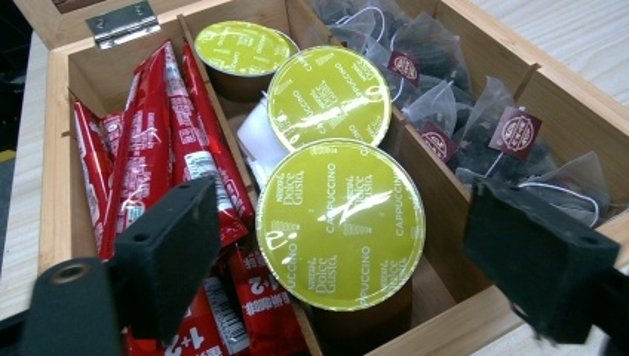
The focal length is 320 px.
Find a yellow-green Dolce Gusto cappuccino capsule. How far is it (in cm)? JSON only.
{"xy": [341, 223], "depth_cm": 9.9}
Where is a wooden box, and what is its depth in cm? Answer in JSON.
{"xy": [463, 318], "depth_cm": 9.3}
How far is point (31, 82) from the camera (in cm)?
30.0
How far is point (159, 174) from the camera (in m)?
0.13
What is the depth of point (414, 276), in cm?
16.4
